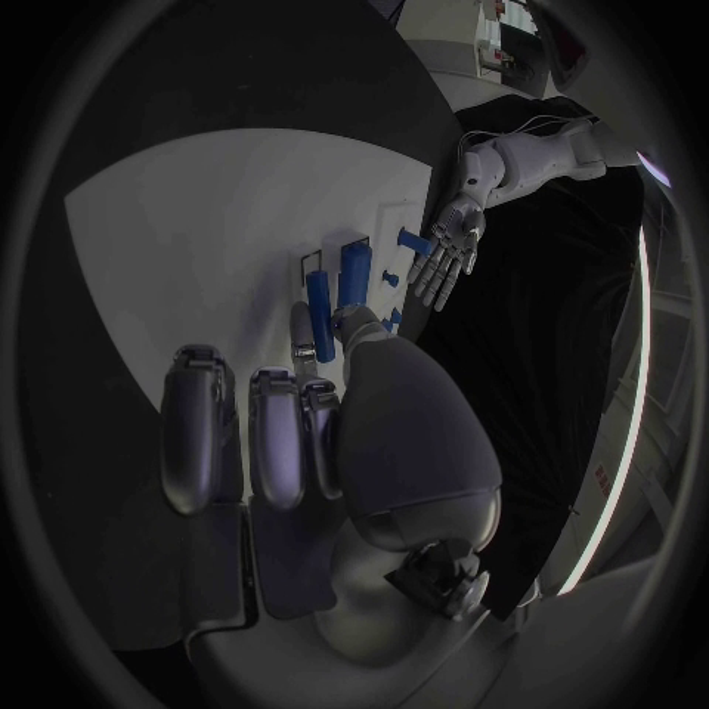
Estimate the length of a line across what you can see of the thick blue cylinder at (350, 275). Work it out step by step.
Physical size ≈ 2.4 cm
Endpoints: (340, 274), (368, 277)
Size in pixels = √((368 - 340)² + (277 - 274)²) = 28 px
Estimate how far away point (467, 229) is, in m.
0.303
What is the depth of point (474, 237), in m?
0.291
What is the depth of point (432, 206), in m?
0.335
